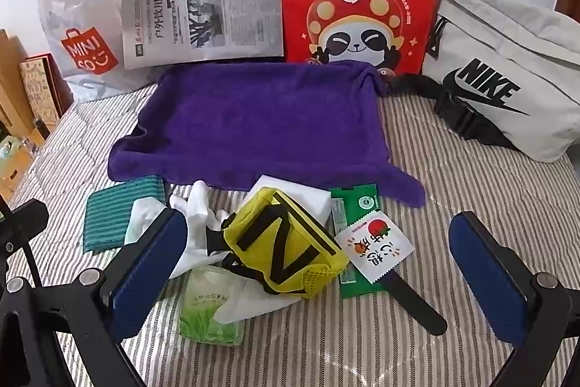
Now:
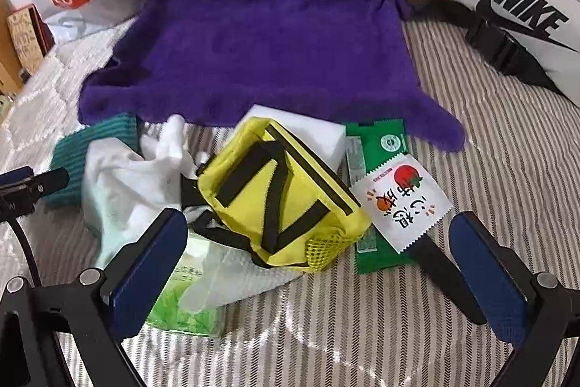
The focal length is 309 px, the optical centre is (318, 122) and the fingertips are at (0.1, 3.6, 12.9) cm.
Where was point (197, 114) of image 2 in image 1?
[214, 179]
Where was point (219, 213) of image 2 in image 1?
[239, 255]
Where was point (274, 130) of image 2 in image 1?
[279, 197]
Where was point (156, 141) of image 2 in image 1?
[183, 200]
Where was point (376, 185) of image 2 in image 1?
[354, 234]
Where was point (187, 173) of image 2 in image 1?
[212, 226]
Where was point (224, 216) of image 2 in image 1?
[243, 258]
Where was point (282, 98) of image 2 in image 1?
[282, 169]
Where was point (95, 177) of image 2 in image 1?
[139, 228]
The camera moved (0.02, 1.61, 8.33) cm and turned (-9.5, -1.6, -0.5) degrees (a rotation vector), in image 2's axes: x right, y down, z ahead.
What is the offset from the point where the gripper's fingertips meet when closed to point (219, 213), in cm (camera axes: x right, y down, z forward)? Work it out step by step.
In image 1: (239, 255)
Lens distortion: too large to triangulate
Depth by eye ≈ 19.4 cm
Right of the camera ≈ -6.7 cm
Down from the camera ≈ 6.1 cm
From the fingertips = (right, down, depth) − fingertips = (-6.7, 6.1, 19.4) − (0.1, 3.6, 12.9) = (-6.8, 2.5, 6.5) cm
Between the fingers? no
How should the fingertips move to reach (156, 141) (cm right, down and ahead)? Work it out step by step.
In image 1: (183, 200)
Lens distortion: noticeable, but triangulation still works here
With the camera's turn undone = (183, 200) rotated by (9.5, 1.6, 0.5) degrees = (196, 146)
Shift in x = 196 − 156 = 40 px
Pixels from centre = 196 − 318 = -122 px
Depth = (focal length × move right − pixels from centre × move ahead) ÷ shift = (309 × 0.02 − (-122) × 8.33) ÷ 40 = (6.18 − (-1016.26)) ÷ 40 = 1022.44 ÷ 40 = 25.6 cm
Right of the camera ≈ -15.0 cm
Down from the camera ≈ 1.8 cm
From the fingertips = (right, down, depth) − fingertips = (-15.0, 1.8, 25.6) − (0.1, 3.6, 12.9) = (-15.1, -1.8, 12.7) cm
Between the fingers? no
